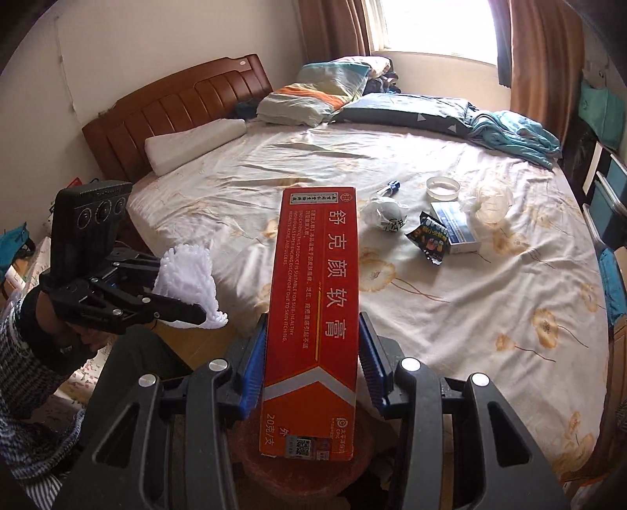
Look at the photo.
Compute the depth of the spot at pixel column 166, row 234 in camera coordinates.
Somewhere near 0.637 m.
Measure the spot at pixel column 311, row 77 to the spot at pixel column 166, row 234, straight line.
The distance is about 1.423 m.
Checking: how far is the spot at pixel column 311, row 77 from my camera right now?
1.304 m or so.
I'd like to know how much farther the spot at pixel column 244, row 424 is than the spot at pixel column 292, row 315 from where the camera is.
About 0.379 m.
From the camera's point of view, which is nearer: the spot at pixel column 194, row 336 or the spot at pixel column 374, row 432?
The spot at pixel column 374, row 432.
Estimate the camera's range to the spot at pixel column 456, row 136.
Close to 0.751 m.
